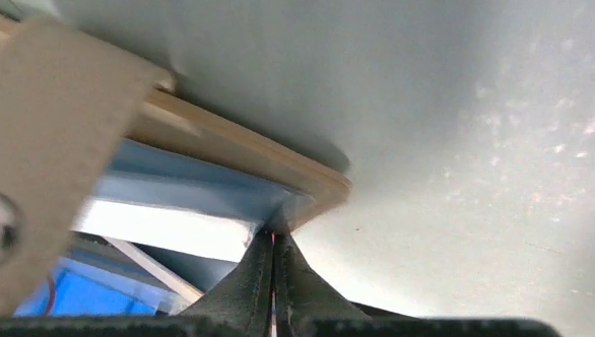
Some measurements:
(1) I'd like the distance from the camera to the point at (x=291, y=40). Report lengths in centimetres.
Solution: 6.3
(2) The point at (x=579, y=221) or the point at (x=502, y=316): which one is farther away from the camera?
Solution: point at (x=502, y=316)
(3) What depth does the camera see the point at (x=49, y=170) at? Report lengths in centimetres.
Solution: 6.8
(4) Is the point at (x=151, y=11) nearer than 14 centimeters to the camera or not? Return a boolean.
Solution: true
